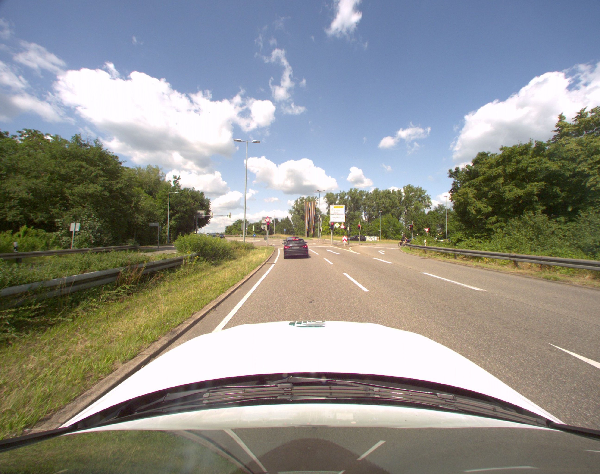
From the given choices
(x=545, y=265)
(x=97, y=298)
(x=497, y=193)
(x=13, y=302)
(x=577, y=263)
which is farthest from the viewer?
(x=497, y=193)

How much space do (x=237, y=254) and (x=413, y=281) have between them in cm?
998

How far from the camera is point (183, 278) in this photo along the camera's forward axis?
23.0 ft

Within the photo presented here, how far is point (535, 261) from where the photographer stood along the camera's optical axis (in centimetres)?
881

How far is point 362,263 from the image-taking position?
12.1 metres

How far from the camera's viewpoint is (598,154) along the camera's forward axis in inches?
667

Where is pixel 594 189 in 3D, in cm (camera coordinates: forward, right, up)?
(1794, 2321, 367)

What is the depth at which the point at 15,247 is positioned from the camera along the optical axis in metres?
13.8

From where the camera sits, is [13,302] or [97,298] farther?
[97,298]

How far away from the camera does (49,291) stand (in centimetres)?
351

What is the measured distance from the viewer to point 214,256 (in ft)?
35.4

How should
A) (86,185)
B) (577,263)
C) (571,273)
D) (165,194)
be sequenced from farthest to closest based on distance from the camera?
(165,194)
(86,185)
(571,273)
(577,263)

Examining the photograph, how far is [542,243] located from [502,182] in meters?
10.5

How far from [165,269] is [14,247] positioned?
16955 millimetres

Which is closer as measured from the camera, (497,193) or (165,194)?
(497,193)

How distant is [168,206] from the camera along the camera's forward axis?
39002 millimetres

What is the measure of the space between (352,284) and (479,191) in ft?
75.5

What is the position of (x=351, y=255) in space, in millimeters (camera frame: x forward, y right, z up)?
(16927, 3563, -1463)

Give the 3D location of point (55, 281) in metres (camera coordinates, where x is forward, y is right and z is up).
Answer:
(3.68, -4.07, -0.74)

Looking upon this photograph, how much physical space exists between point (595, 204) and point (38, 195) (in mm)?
44018

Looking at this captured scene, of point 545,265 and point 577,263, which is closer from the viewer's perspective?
point 577,263

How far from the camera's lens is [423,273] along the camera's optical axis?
884cm

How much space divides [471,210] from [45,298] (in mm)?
27944
